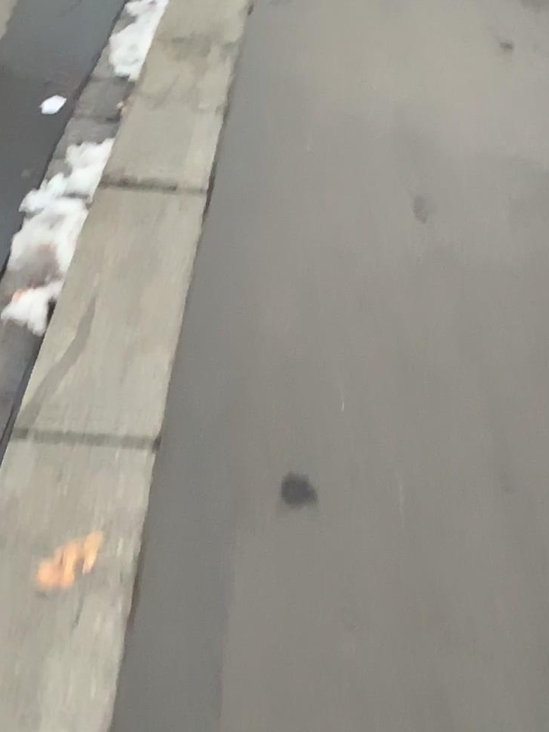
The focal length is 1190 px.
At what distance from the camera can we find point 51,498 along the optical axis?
1815mm

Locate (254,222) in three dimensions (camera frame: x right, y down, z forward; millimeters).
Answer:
(-41, -298, 2454)

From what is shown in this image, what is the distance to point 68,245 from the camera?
8.01ft

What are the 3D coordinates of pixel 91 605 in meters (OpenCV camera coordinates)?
(-0.25, 0.33, 1.67)

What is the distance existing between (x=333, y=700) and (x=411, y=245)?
1.11m

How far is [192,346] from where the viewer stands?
6.96 feet

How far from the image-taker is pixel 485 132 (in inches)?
111

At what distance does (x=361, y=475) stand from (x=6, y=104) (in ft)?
5.39

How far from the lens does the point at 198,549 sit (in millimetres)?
1753

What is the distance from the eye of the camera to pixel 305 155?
269 centimetres

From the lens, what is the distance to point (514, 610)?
1688mm

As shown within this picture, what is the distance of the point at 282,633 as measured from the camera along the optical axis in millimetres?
1639

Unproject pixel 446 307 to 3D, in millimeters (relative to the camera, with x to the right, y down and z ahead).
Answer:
(325, -112, 2254)

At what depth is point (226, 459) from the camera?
1898 mm
